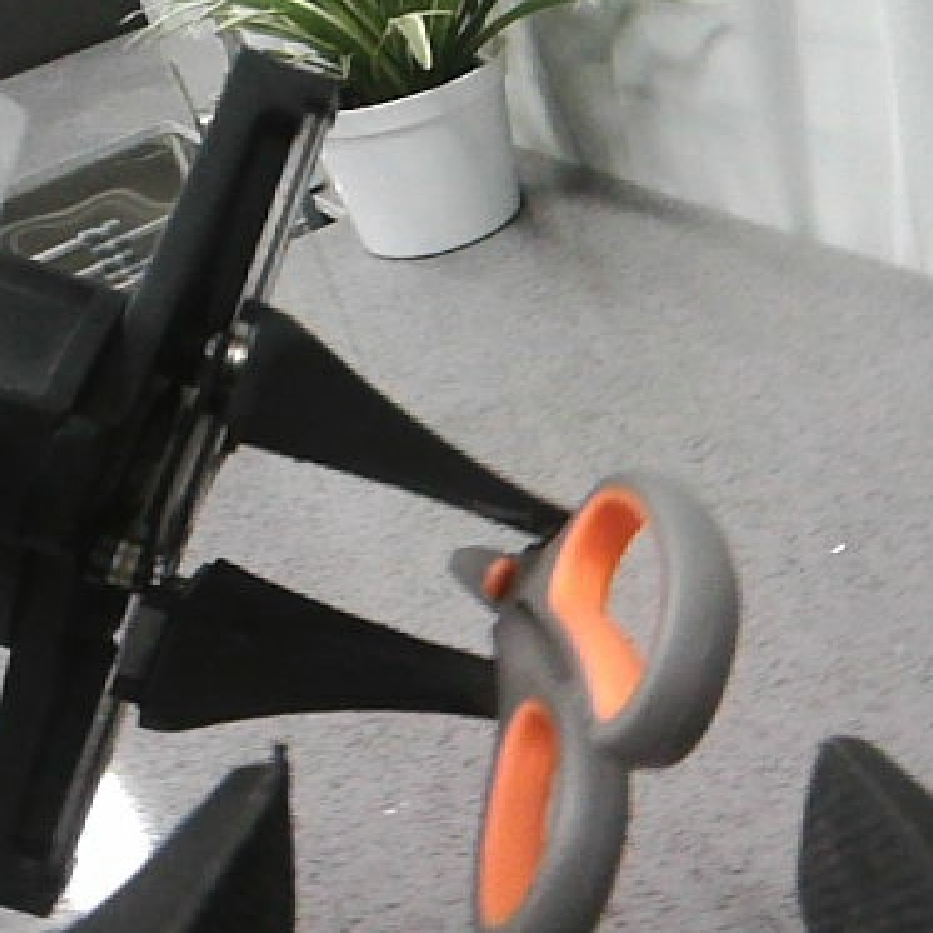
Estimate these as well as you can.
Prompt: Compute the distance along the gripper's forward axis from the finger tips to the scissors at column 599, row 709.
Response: About 5.3 centimetres along the axis.

